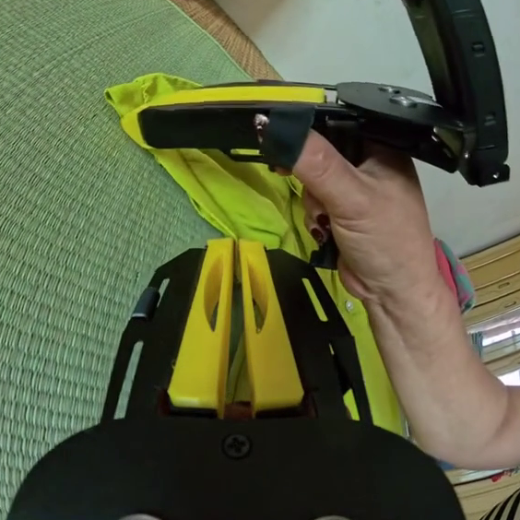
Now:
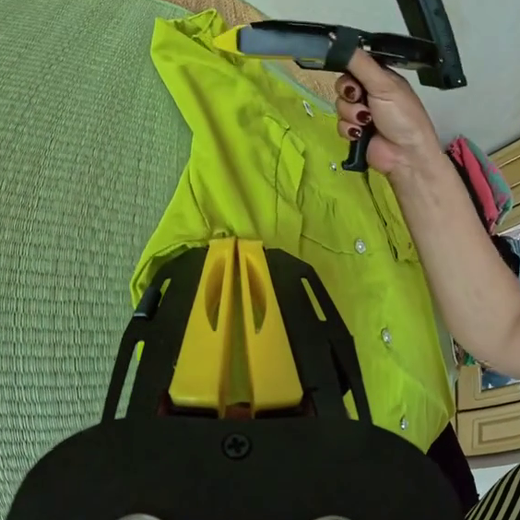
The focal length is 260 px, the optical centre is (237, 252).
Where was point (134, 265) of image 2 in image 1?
hidden
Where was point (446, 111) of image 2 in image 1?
[430, 213]
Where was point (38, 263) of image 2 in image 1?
[179, 228]
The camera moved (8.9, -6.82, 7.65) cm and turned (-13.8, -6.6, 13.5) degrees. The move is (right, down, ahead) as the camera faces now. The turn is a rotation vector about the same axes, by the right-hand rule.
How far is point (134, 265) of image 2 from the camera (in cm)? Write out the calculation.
Match in image 1: hidden, so can't triangulate
Depth by eye ≈ 17.3 cm
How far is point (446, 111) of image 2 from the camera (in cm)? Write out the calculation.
Match in image 1: (430, 213)
Lens distortion: too large to triangulate
Depth by eye ≈ 96.1 cm
